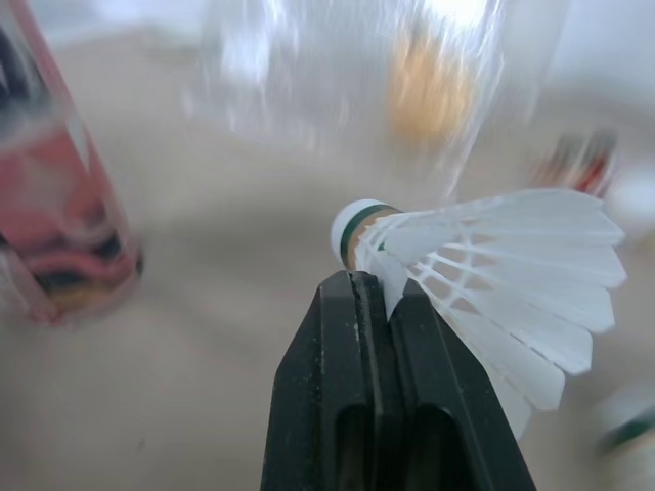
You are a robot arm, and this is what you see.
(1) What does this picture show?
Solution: It shows a shuttlecock held in a black gripper over a light surface with several out-of-focus objects around it.
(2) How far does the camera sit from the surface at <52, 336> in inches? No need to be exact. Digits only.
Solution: 8
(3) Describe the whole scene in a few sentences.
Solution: A black gripper holds a white feather shuttlecock with a green band around its base above a pale, beige surface. A blurry red or pink patterned item stands on the left, and a clear plastic bag with something yellow-orange in it lies at the top. More blurry objects, some with red, white or green parts, are along the right side.
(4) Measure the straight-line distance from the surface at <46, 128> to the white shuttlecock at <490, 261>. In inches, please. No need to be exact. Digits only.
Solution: 7
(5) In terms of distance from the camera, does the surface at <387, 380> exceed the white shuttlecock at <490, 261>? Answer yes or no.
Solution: no
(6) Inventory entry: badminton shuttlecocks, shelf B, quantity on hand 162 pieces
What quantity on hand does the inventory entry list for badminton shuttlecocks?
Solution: The entry lists 162 pieces.
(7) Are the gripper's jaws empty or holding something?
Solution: They are holding something.
